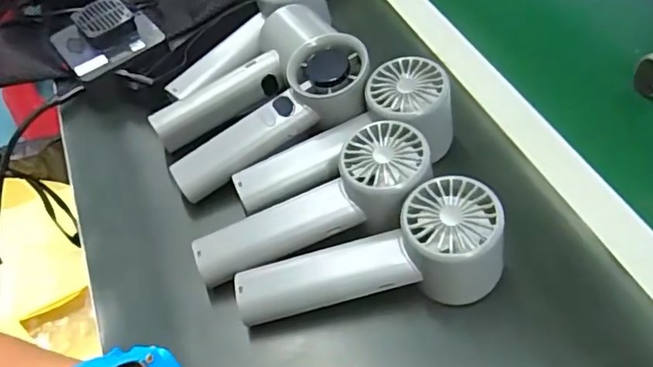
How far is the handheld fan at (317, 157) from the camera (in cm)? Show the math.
Opposite edges: (233, 175), (451, 113)
Real size ≈ 15.7 cm
Size in pixels = sqrt((451 - 233)^2 + (175 - 113)^2) = 227 px
Focal length ≈ 560 px
Depth = focal length * real size / size in pixels = 560 * 15.7 / 227 = 38.7 cm
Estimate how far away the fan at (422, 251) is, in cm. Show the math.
Opposite edges: (234, 276), (504, 248)
Real size ≈ 16.0 cm
Size in pixels = sqrt((504 - 234)^2 + (276 - 248)^2) = 271 px
Depth = focal length * real size / size in pixels = 560 * 16.0 / 271 = 33.1 cm
